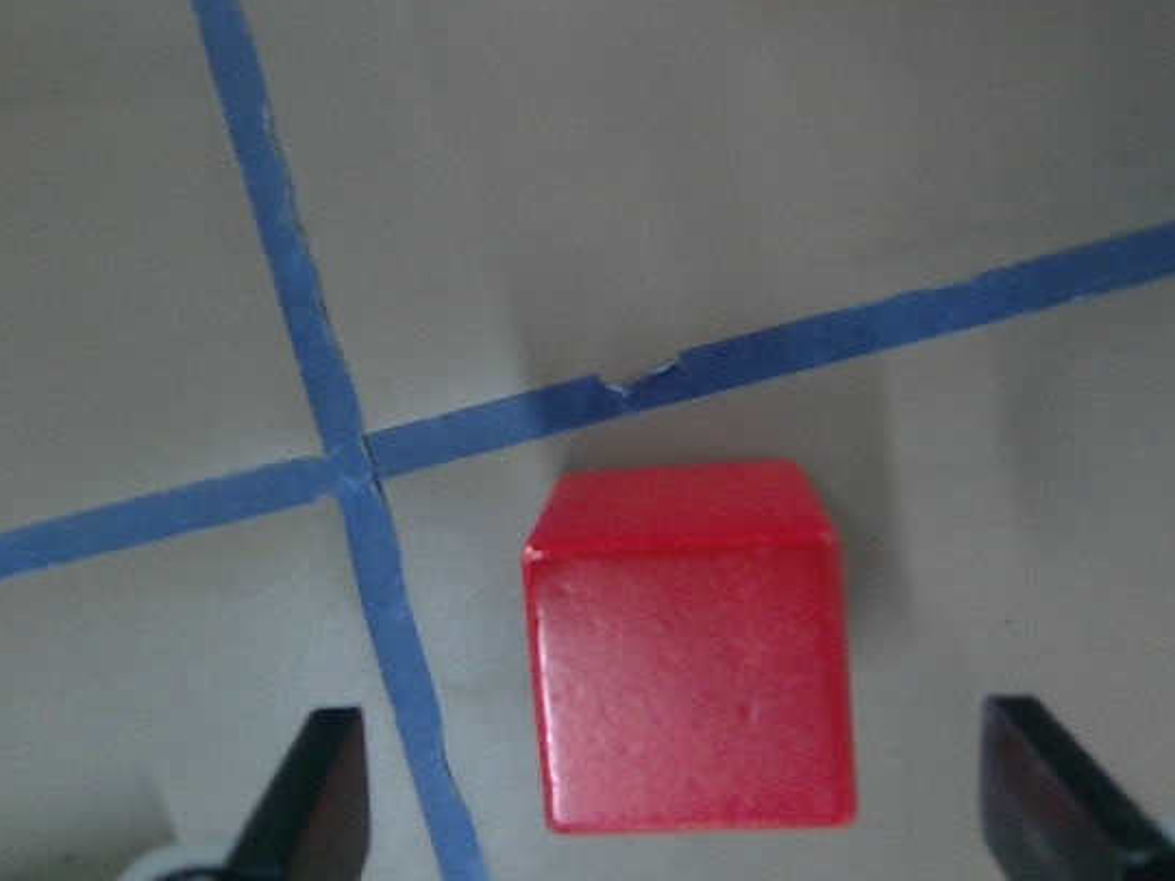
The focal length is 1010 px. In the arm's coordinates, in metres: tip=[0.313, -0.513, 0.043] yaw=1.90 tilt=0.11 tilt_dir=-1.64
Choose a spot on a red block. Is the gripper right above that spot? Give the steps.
Red block: pixel (682, 586)
Going straight down, the gripper lands at: (668, 730)
Error right in the image: about 0.002 m
Error up in the image: about 0.024 m
Image right, in the arm's axes = (cos(yaw), sin(yaw)) = (cos(1.90), sin(1.90)) = (-0.323, 0.946)
Image up, in the arm's axes = (-sin(yaw), cos(yaw)) = (-0.946, -0.323)
Move = error right * image right + error up * image up = 0.002 * (-0.323, 0.946) + 0.024 * (-0.946, -0.323) = (-0.023, -0.006) m
New position = tip + move = (0.313, -0.513) + (-0.023, -0.006) = (0.290, -0.519) m
Distance to move = sqrt((-0.023)^2 + (-0.006)^2) = 0.024 m
Lined up (within 0.02 m)? 0.024 >= 0.02, so no
